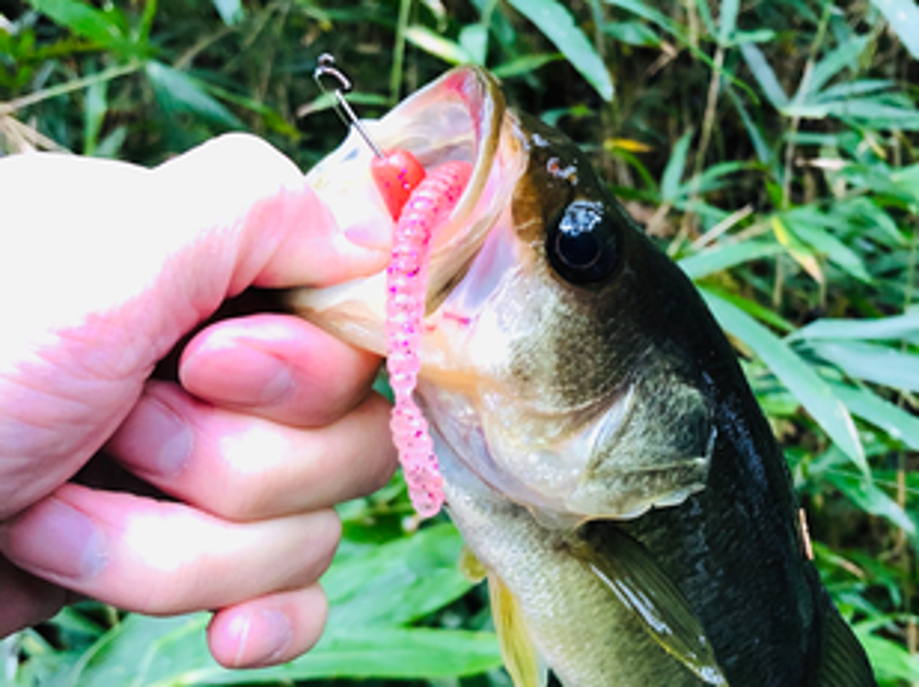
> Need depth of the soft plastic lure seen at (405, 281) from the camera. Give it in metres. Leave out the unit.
0.214
